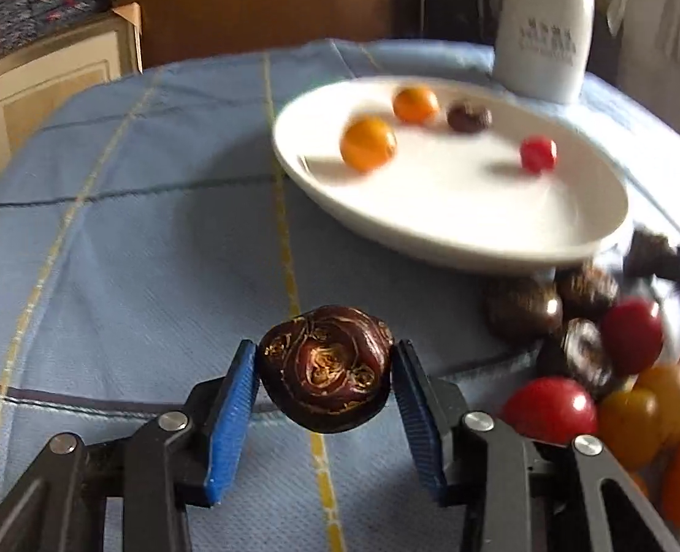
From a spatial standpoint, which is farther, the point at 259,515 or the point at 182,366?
the point at 182,366

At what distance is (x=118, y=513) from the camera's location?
10.3cm

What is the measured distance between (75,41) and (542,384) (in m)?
1.251

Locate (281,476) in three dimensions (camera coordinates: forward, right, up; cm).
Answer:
(12.3, -2.1, -7.4)

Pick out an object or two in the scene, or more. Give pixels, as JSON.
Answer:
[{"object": "water chestnut", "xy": [324, 367]}]

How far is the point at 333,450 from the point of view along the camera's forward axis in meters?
0.132

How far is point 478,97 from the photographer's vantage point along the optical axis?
32.4 centimetres

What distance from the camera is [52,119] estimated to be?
35.2 cm

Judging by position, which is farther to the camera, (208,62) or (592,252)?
(208,62)

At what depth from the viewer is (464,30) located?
975 millimetres

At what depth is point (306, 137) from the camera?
0.257m

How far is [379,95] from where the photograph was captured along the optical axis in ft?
1.031

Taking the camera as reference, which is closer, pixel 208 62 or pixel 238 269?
pixel 238 269

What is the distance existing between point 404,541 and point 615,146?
1.533 feet

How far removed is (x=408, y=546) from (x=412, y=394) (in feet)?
0.217

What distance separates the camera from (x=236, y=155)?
277mm

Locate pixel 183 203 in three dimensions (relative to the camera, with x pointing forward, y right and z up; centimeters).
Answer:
(23.3, -10.4, 4.8)

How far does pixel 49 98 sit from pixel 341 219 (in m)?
1.163
